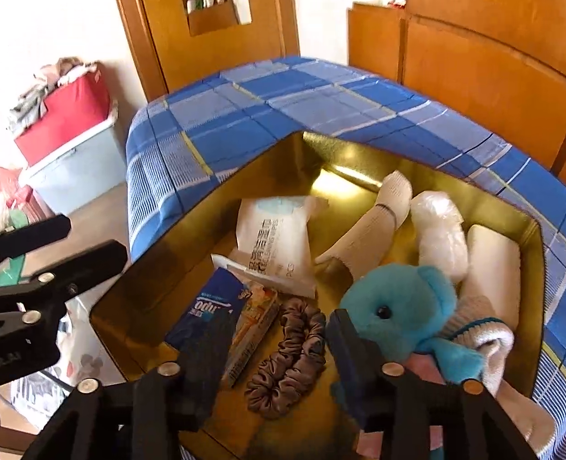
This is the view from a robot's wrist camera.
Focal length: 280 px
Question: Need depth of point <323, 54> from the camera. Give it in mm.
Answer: Approx. 1441mm

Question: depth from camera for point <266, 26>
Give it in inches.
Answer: Approx. 55.2in

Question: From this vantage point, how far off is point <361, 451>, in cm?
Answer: Approx. 10.9cm

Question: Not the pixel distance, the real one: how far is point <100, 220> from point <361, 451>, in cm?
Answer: Approx. 137.7cm

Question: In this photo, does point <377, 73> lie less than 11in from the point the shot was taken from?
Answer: No

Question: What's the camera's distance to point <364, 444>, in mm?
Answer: Approx. 110mm

